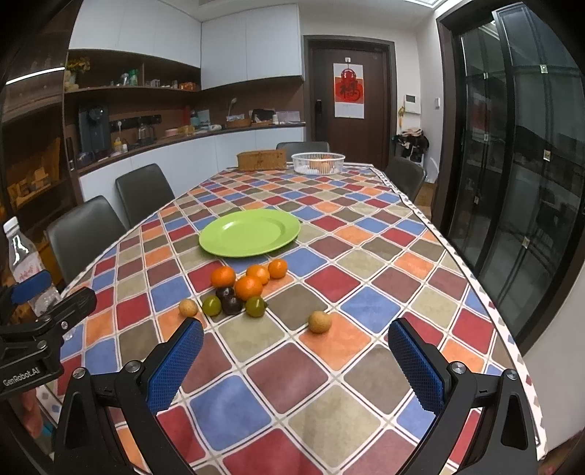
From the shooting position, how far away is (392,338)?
102mm

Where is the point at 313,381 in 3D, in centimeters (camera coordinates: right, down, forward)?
(1.9, 13.7, 21.1)

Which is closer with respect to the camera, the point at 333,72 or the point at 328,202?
the point at 328,202

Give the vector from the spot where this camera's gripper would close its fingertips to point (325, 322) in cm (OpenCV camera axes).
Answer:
(3.4, 4.7, 13.0)

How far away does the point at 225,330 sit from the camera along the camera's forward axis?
273 mm

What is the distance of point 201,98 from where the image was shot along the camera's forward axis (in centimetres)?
195.6

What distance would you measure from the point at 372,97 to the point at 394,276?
250.4cm

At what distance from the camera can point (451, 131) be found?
1.373m

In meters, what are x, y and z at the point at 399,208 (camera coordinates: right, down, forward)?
(0.309, -0.131, 0.617)

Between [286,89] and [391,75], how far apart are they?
1.133m

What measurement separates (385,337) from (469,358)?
12.5cm

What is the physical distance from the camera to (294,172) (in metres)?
1.039

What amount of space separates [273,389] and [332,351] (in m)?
0.082

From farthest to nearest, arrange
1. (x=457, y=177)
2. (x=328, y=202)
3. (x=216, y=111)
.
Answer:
(x=216, y=111)
(x=457, y=177)
(x=328, y=202)

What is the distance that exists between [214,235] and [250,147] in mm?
1854

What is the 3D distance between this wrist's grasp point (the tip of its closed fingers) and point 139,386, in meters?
0.094

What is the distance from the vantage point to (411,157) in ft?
6.190

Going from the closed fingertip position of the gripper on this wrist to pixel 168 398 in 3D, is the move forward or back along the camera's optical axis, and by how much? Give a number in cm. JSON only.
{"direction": "back", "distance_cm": 6.6}

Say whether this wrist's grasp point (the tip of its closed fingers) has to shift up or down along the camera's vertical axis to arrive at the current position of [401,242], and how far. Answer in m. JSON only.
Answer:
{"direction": "up", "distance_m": 0.058}

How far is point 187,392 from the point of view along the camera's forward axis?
192mm

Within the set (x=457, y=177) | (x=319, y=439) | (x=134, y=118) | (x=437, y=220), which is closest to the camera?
(x=319, y=439)

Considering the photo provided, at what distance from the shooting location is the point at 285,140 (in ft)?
6.452

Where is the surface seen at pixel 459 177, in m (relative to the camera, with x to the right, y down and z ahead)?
(1.434, -0.655, 1.529)

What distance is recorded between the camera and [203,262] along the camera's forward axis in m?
0.409

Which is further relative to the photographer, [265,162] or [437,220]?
[437,220]

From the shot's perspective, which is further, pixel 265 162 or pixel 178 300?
pixel 265 162

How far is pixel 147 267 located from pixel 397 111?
8.313ft
